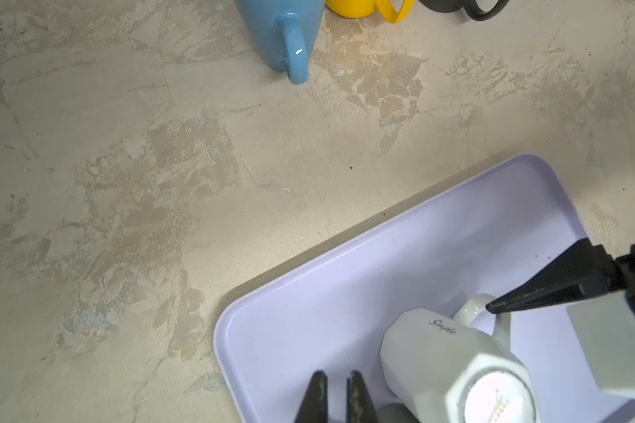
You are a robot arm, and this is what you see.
Would the left-right distance between the black cup at (x=433, y=0) and the handle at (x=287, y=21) start shrinking if the black cup at (x=433, y=0) rolled toward the left of the picture?
Options: no | yes
=> yes
Seen from in front of a backlit sign showing this photo, does the black cup at (x=433, y=0) appear to the right or left of the handle?
Options: left | right
=> right
If a depth cutoff kept only the closer of the black cup at (x=433, y=0) and the handle, would the black cup at (x=433, y=0) be kept?
Options: no | yes
=> no
Moving the black cup at (x=433, y=0) and the handle only sideways so that one eclipses the other as seen from the camera, which does the eclipsing, the black cup at (x=433, y=0) or the handle?
Options: the black cup | the handle
=> the handle
